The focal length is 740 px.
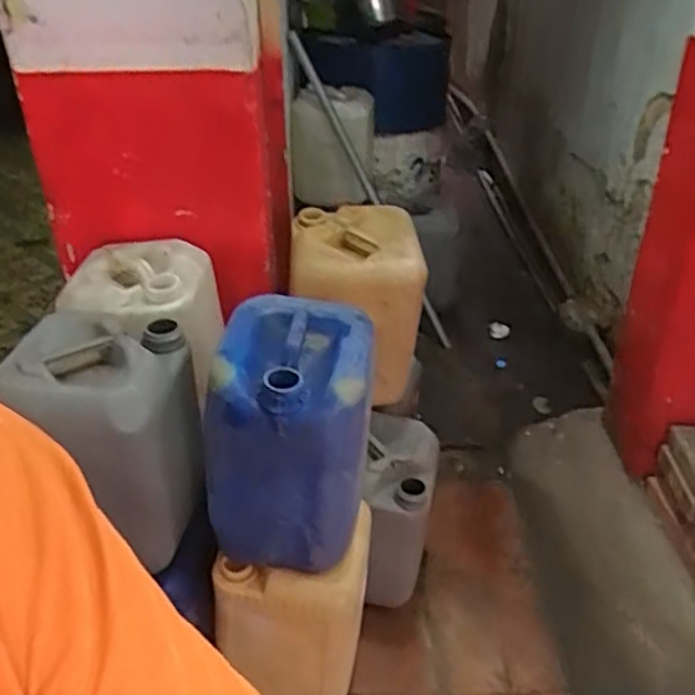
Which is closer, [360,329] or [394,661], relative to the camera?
[360,329]

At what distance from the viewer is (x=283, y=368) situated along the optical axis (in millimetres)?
1103

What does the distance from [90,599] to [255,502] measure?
959 mm

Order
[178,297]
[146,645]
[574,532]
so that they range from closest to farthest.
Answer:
1. [146,645]
2. [178,297]
3. [574,532]

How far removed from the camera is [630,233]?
6.655 ft

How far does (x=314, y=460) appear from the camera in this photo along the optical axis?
106.1cm

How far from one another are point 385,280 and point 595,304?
41.23 inches

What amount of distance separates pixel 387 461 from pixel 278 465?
483mm

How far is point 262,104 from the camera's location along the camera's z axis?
1682mm

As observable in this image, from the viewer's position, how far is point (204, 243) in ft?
5.487

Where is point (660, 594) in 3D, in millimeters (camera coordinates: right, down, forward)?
(679, 536, 1601)

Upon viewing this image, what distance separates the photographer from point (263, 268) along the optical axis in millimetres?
1687

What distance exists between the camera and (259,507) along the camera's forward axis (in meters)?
1.184

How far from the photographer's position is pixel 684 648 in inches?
60.62

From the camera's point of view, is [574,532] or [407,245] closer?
[407,245]

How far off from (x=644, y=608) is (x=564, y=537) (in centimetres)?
25.4

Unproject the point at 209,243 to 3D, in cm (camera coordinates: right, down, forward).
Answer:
(-31.2, -23.6, 167.7)

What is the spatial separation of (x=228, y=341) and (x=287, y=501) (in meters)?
0.273

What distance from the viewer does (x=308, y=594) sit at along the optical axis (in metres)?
1.274

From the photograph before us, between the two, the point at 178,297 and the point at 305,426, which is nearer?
the point at 305,426

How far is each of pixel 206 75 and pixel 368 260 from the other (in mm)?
562

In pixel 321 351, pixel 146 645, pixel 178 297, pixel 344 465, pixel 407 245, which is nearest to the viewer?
pixel 146 645

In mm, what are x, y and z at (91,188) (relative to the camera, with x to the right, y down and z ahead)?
(-576, -357, 1663)
